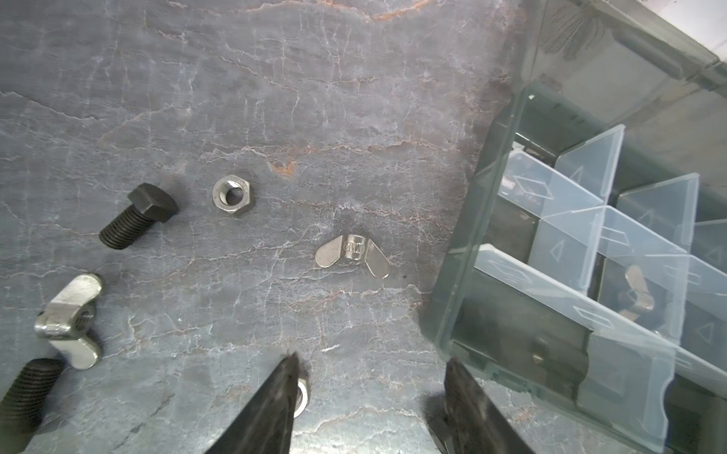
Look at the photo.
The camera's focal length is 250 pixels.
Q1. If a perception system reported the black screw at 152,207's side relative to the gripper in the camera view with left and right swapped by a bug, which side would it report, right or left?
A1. right

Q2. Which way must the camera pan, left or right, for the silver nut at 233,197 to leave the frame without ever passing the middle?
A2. right

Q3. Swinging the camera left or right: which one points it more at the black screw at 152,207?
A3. left

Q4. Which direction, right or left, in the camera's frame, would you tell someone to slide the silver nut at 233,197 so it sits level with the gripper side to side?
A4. right

